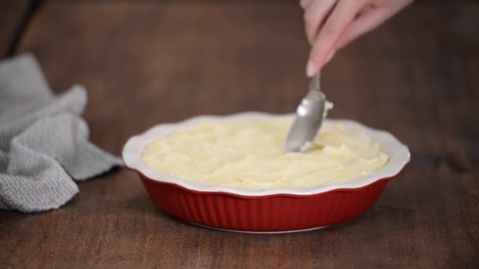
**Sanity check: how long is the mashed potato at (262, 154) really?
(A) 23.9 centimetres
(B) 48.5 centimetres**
A

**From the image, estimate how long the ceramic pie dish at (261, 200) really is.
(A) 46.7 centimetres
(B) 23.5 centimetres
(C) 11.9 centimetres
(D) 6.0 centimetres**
B

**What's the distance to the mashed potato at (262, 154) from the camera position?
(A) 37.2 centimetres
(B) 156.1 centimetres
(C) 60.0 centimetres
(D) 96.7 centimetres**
D

